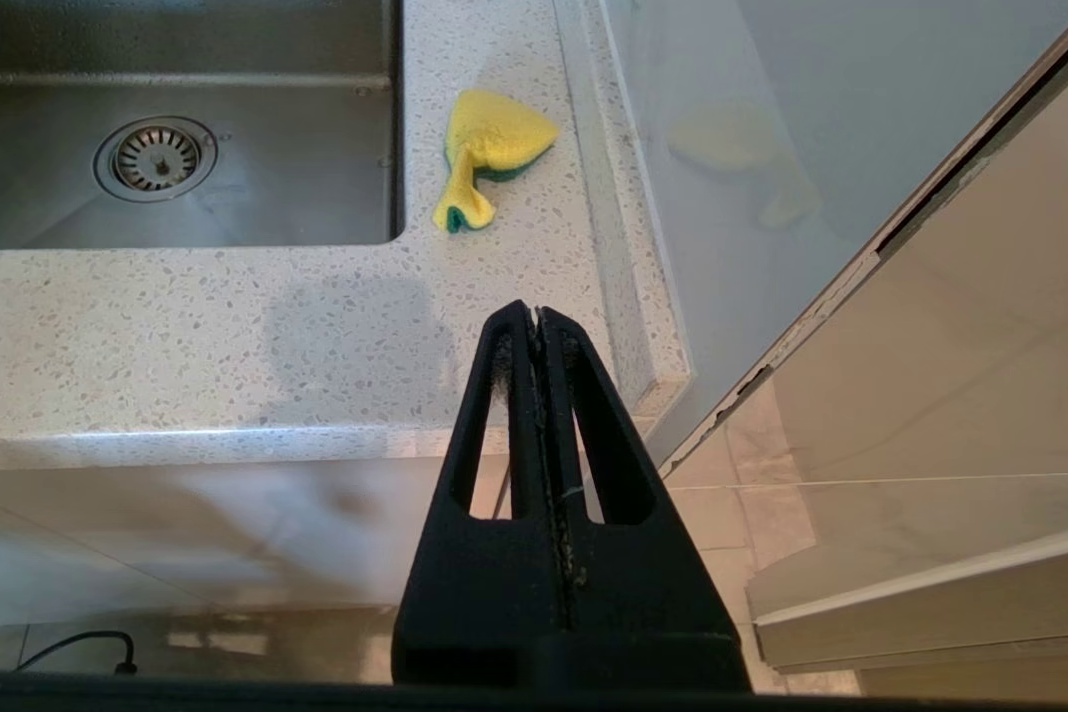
from the camera's view, the sponge is, relative to the drain strainer, on the right.
Judged by distance to the camera, the drain strainer versus the sponge is farther.
